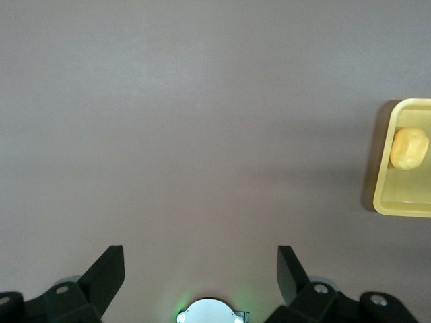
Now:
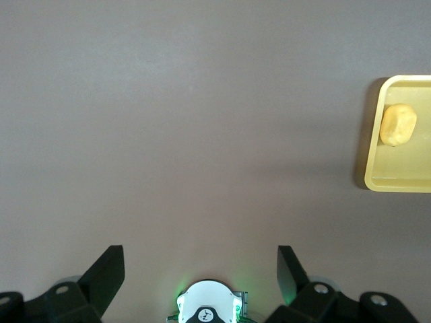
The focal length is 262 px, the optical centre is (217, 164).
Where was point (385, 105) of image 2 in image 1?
[396, 127]
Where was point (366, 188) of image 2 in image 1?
[374, 210]
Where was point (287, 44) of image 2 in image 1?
[297, 64]
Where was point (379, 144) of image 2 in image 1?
[389, 167]
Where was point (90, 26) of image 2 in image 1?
[100, 40]
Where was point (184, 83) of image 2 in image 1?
[192, 99]
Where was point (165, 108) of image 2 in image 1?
[172, 123]
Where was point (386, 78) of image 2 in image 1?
[398, 100]
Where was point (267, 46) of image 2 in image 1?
[277, 65]
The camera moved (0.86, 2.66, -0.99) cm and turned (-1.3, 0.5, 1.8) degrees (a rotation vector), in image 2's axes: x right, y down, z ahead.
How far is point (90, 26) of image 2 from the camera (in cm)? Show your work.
In image 1: (100, 40)
Lens distortion: small
With the camera's turn undone = (100, 40) rotated by (1.3, -0.5, -1.8) degrees = (92, 36)
Disparity in y = 36 − 26 = 10 px
Pixels from centre = 36 − 164 = -128 px
Depth = (focal length × move down − pixels from centre × move ahead) / disparity = (262 × 2.66 − (-128) × (-0.99)) / 10 = (696.92 − 126.72) / 10 = 570.2 / 10 = 57.0 cm
